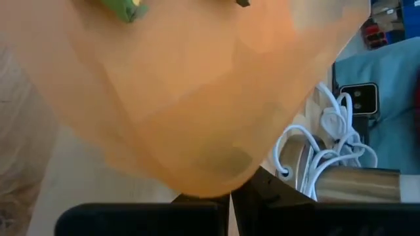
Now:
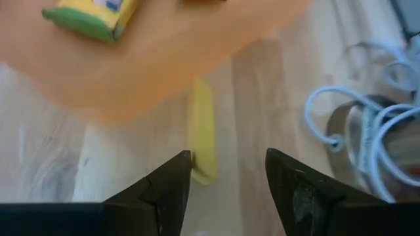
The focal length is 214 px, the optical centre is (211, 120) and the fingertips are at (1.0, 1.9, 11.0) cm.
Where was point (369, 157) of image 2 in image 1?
[307, 190]
